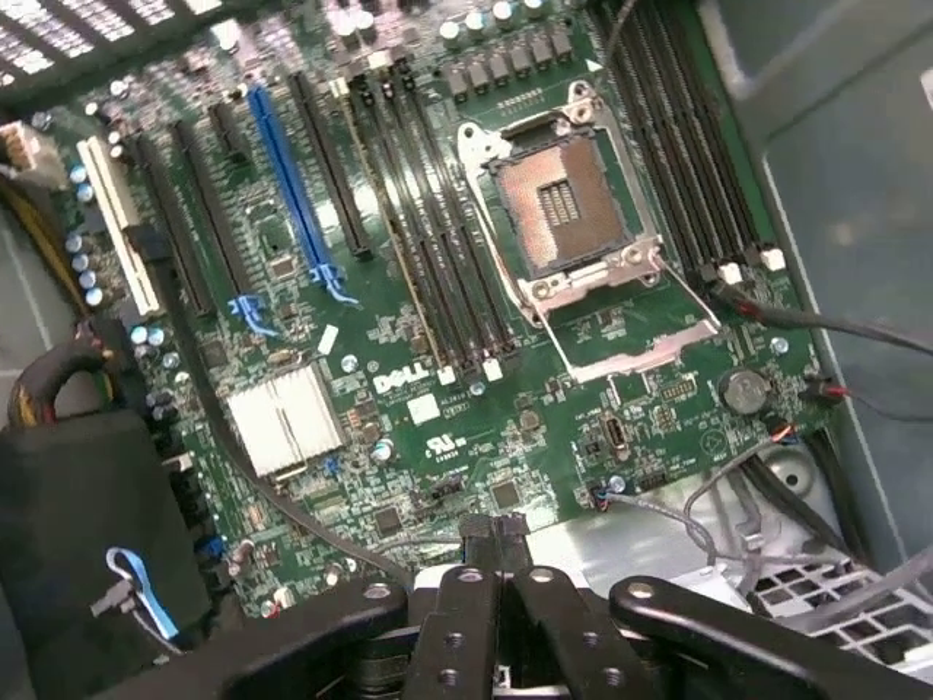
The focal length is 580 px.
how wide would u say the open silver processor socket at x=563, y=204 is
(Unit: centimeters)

Around 7.7 cm.

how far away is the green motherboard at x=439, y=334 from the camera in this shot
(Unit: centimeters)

Around 27.1 cm.

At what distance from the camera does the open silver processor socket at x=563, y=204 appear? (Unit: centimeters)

Around 27.2 cm.

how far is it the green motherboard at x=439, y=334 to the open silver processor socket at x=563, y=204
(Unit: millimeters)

Around 85 mm.

